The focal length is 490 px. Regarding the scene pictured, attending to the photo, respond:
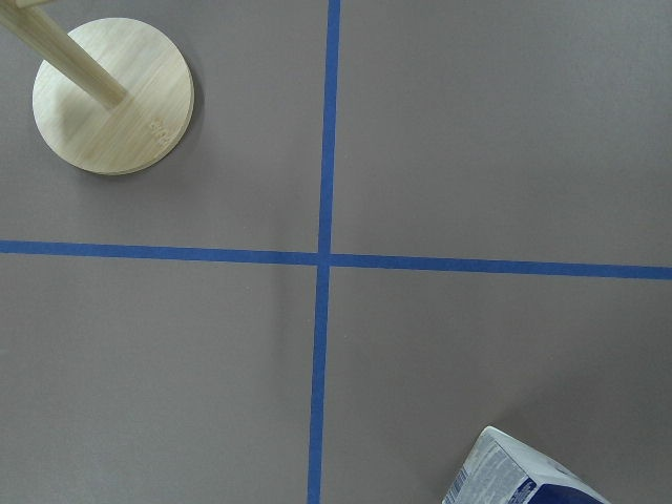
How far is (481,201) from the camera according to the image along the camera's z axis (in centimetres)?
39.2

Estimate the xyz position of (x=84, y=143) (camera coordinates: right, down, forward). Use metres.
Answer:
(-0.199, -0.088, 0.385)

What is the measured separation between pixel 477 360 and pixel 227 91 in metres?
0.295

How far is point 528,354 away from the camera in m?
0.383

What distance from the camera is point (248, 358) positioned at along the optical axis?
1.260 feet

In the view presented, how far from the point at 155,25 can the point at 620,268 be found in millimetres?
425

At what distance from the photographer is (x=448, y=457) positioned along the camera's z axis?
377mm

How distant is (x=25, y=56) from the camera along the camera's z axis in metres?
0.403

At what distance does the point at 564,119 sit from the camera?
1.298 ft

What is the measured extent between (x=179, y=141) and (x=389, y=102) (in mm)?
173

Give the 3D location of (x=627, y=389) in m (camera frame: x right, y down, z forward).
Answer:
(0.227, 0.105, 0.380)

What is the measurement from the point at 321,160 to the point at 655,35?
295 millimetres

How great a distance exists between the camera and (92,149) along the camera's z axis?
1.263 ft

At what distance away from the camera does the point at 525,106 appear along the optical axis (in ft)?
1.302

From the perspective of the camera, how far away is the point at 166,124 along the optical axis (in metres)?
0.386

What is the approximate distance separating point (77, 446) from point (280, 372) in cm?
16.9

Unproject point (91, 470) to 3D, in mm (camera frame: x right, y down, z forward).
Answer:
(-190, 168, 379)

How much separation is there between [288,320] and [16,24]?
25.5 centimetres
